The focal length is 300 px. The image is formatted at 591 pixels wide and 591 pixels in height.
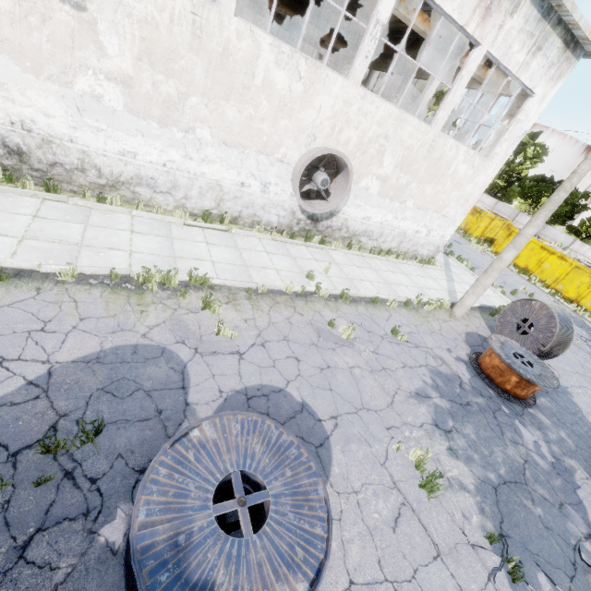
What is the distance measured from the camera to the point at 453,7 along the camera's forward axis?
884cm

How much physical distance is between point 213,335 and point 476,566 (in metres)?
5.68

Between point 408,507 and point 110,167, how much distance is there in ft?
34.5

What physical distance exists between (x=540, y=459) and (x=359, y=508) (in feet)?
17.5

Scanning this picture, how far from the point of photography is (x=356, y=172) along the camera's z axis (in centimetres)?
1120

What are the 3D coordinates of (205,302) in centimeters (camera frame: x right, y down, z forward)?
(-193, 15, 634)

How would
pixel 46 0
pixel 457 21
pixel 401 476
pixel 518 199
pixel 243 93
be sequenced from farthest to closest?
pixel 518 199, pixel 457 21, pixel 243 93, pixel 46 0, pixel 401 476

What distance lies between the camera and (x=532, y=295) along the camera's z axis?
18719mm

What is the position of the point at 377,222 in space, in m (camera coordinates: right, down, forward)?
(3.64, -3.27, 13.16)

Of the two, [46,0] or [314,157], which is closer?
[46,0]

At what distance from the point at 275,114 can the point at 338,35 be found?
21.6 meters

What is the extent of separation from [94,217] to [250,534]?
8197mm

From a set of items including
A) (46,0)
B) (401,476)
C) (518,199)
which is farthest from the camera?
(518,199)

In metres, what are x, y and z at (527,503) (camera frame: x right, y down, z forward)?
(4.48, 4.01, 5.70)

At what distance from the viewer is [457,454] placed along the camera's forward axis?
19.7 ft

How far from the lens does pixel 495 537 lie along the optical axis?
4.71m

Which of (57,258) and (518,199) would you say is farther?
(518,199)

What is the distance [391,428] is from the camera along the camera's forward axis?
5.92 metres

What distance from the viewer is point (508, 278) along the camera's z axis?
20.9 m

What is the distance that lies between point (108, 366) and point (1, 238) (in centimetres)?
398

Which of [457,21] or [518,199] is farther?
[518,199]

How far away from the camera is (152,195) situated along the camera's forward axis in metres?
9.14

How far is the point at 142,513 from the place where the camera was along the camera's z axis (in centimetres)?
276
